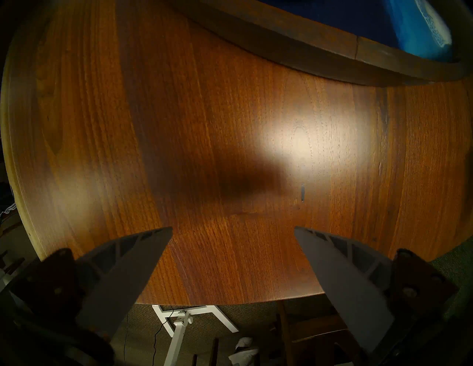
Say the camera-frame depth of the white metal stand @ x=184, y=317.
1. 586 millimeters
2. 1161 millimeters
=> 2
